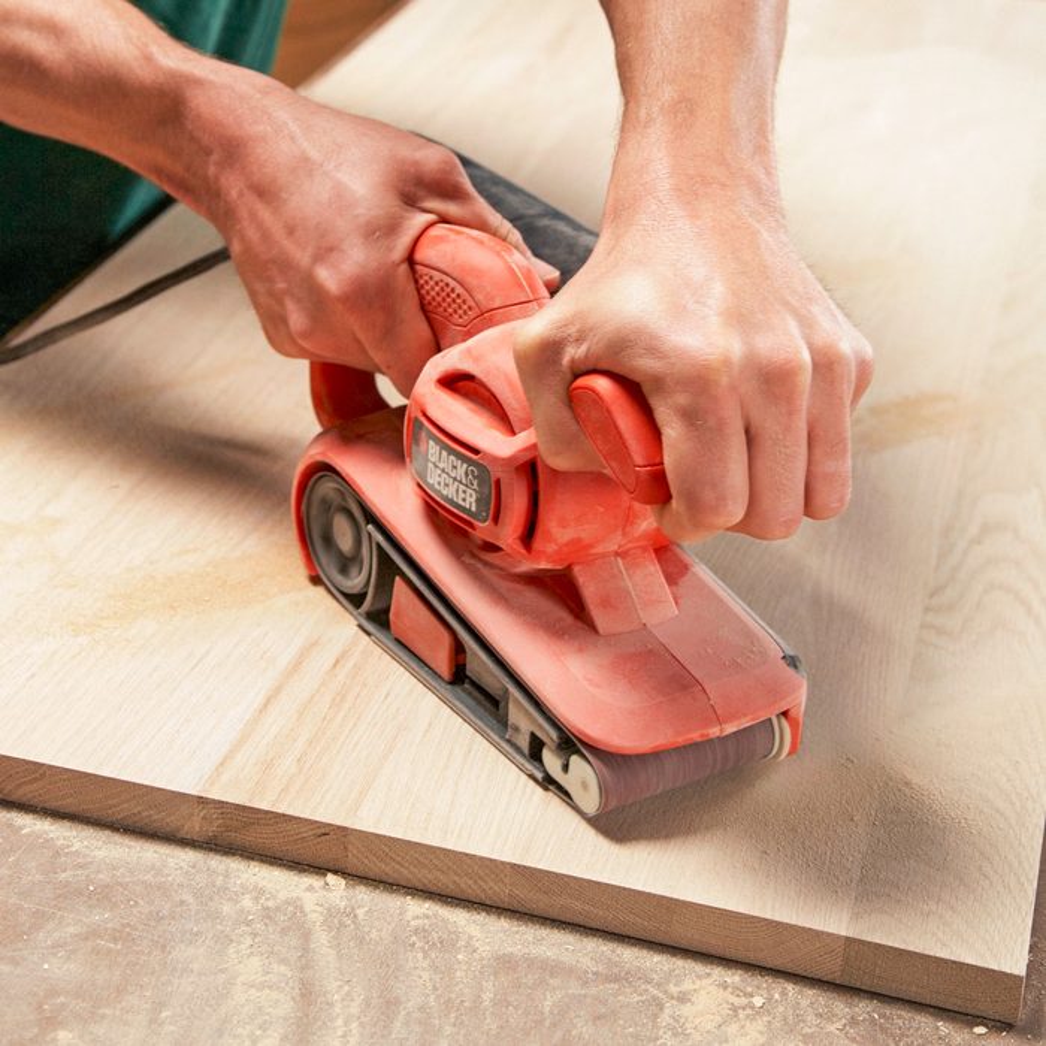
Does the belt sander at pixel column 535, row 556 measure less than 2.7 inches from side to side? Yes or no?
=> No
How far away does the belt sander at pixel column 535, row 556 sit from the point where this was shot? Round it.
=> Approximately 102 centimetres.
